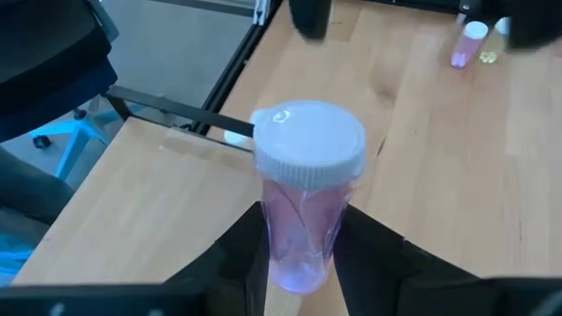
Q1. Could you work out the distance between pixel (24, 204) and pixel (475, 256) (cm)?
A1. 103.7cm

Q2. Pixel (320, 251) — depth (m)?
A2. Somewhere near 0.093m.

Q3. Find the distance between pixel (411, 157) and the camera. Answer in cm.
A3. That's 39.9cm.

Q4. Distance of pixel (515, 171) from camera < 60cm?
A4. yes

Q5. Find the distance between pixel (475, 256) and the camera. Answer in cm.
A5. Its depth is about 33.5cm.

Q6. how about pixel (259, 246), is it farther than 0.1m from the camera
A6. no

